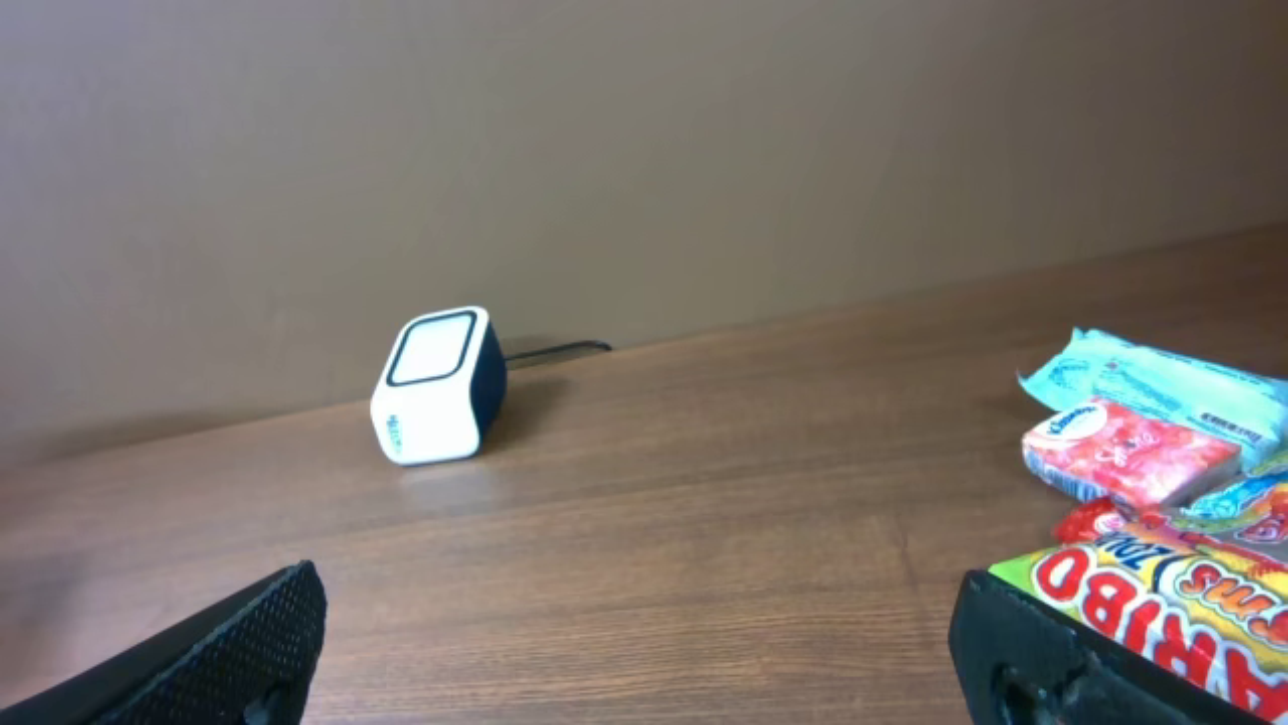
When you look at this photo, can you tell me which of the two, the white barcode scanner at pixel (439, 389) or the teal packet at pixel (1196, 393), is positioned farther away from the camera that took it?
the white barcode scanner
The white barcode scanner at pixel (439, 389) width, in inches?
about 4.4 inches
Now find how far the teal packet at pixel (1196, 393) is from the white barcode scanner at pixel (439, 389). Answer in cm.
about 48.3 centimetres
